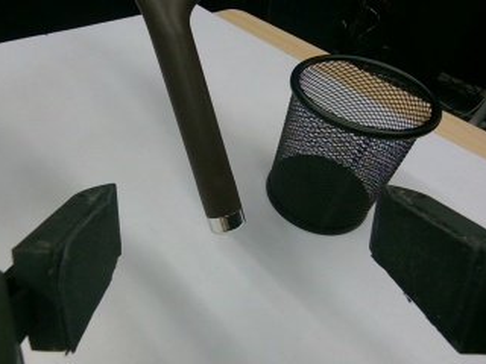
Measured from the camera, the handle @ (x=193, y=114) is 15 cm away.
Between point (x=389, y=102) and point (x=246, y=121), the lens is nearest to point (x=389, y=102).
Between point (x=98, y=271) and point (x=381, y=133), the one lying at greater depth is point (x=381, y=133).
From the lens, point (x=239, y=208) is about 16 cm away.
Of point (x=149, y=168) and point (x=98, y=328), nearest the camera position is point (x=98, y=328).
